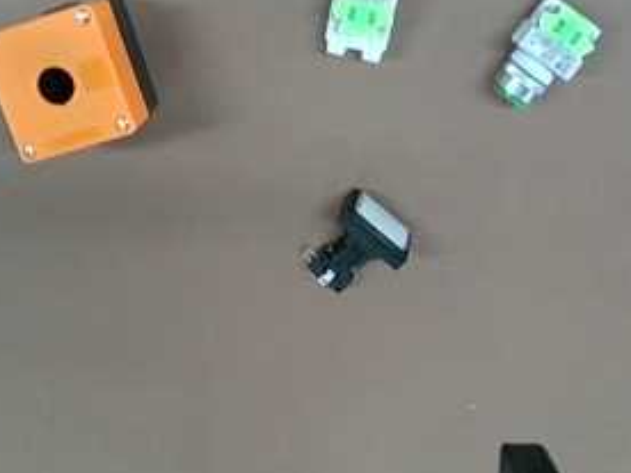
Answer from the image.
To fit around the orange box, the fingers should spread 0.086 meters.
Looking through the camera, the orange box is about 0.497 meters away.
